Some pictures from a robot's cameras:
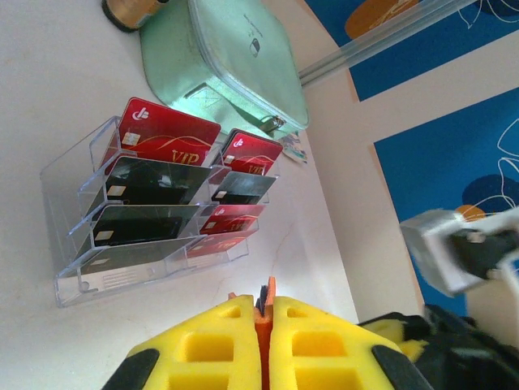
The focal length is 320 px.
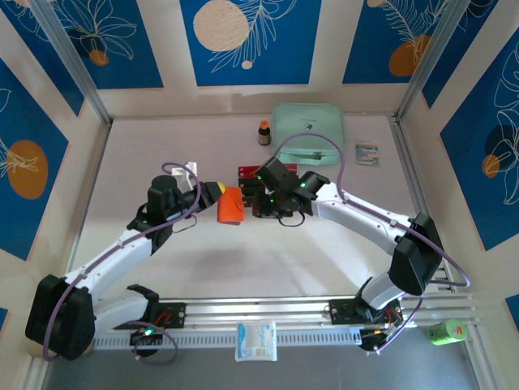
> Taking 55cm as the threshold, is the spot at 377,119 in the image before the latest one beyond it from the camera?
yes
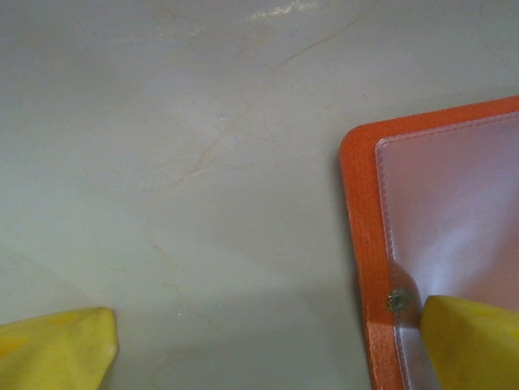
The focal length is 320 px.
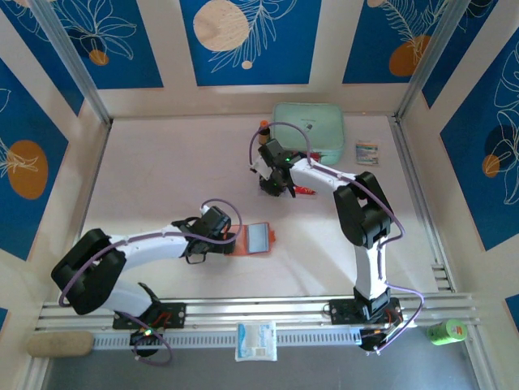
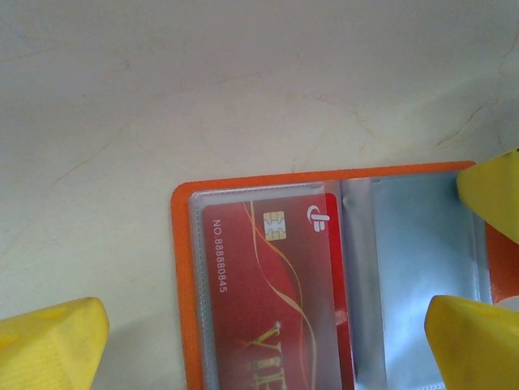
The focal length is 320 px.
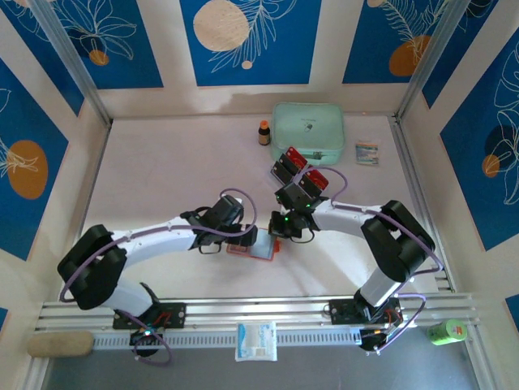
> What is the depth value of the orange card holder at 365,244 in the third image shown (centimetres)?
8.9
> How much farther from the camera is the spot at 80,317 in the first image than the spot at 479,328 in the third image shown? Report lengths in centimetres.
16.0
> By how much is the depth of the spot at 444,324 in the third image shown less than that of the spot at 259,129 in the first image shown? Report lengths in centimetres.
34.8
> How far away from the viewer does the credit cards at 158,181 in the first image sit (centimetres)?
22.9
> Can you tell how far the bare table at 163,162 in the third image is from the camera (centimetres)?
9.1
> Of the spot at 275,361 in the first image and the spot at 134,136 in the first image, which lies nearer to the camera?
spot at 275,361 in the first image
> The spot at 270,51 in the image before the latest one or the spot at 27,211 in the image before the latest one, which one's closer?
spot at 27,211 in the image before the latest one
